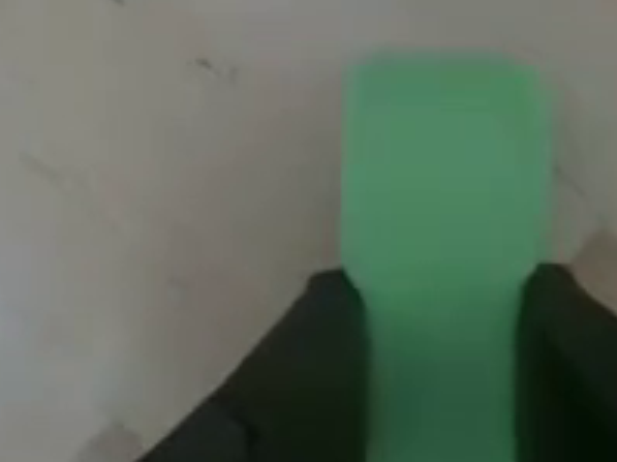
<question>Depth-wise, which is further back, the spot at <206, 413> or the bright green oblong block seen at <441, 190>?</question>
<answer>bright green oblong block seen at <441, 190></answer>
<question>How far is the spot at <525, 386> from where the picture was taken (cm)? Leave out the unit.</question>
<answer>8.7</answer>
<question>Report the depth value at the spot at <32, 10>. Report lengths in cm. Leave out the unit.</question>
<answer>9.9</answer>
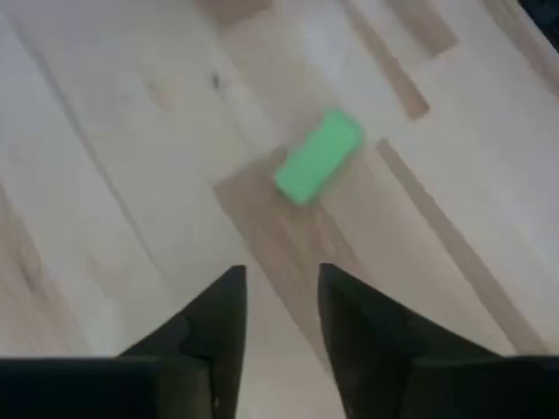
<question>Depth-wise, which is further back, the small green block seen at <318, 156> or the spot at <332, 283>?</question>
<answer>small green block seen at <318, 156></answer>
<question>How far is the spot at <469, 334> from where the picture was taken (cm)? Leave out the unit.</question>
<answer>20.6</answer>
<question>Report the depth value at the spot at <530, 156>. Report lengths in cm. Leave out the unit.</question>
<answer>23.5</answer>
